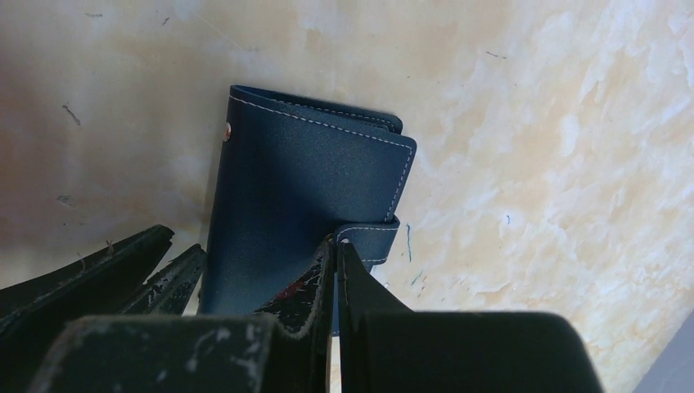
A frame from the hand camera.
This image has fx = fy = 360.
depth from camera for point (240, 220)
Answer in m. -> 0.140 m
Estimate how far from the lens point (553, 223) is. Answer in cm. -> 22.4 cm
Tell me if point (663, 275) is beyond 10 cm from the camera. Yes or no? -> yes
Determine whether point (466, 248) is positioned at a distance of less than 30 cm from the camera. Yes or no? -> yes
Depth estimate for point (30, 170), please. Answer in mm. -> 118 mm
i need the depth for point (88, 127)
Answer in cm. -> 11.9 cm
